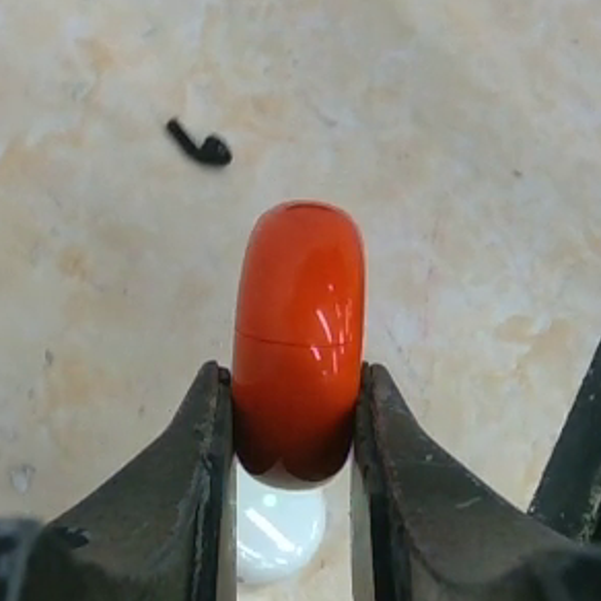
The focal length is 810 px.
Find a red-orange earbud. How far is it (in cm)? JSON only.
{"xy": [297, 352], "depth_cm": 11.7}
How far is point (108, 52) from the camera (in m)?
0.368
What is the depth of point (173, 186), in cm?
34.7
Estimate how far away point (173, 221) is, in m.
0.338
